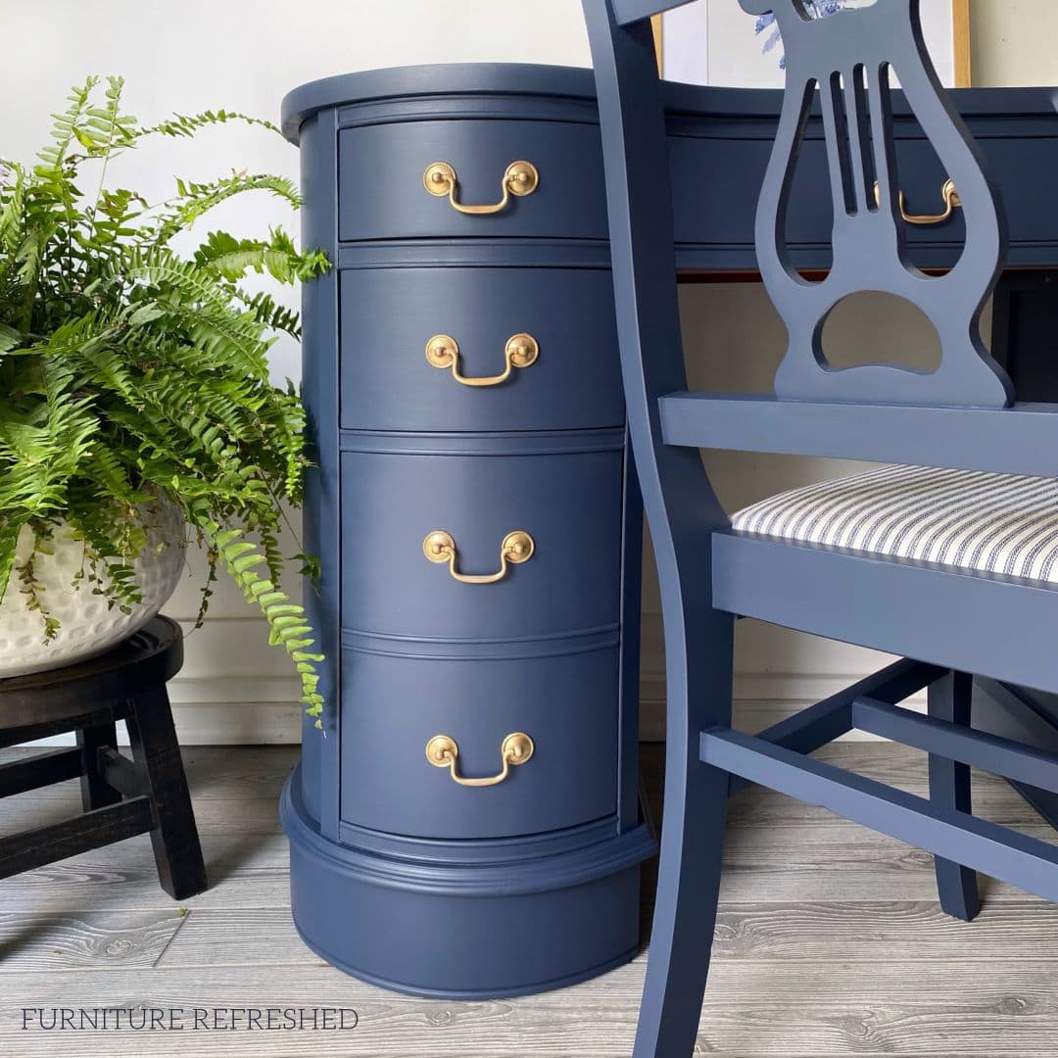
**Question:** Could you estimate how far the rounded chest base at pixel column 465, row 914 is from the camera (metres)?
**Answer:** 1.427

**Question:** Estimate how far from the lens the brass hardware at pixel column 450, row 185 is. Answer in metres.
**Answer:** 1.346

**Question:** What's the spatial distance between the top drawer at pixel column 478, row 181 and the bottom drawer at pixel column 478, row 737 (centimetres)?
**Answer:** 47.0

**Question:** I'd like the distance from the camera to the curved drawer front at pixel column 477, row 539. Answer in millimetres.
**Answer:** 1394

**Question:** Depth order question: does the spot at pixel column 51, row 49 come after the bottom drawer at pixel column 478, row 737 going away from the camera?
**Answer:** yes

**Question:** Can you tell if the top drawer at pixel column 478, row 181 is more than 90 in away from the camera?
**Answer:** no

